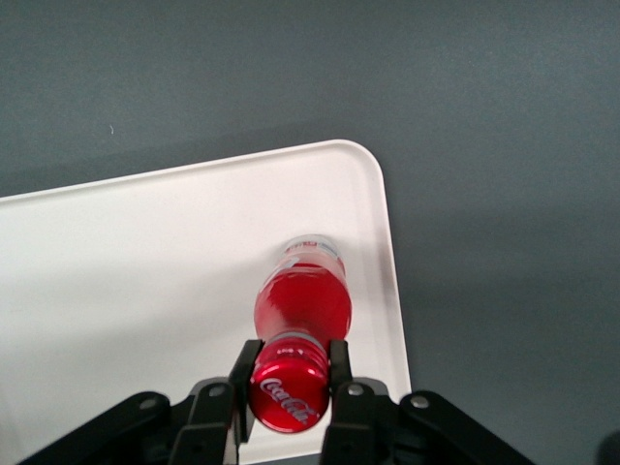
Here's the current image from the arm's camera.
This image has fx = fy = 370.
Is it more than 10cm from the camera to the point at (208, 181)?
yes
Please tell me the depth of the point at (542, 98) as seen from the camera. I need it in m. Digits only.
0.293
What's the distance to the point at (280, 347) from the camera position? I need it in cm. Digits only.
13.5
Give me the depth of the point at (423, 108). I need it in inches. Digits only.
11.5
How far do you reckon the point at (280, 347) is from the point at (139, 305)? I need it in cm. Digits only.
22.3
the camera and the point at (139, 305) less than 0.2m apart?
no
